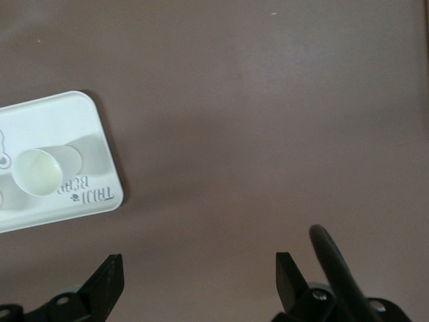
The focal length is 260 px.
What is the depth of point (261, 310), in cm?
54.1
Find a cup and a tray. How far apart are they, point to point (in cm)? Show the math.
Cup: at (41, 171), depth ≈ 42.7 cm
Tray: at (60, 113), depth ≈ 44.7 cm
Difference in the image plane ≈ 10.1 cm
Depth difference = 44.7 - 42.7 = 2.0 cm
Distance = √(difference in the image plane² + depth difference²) = √(10.1² + 2.0²) = 10.3 cm
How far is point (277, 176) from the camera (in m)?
0.469
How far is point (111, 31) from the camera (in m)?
0.417
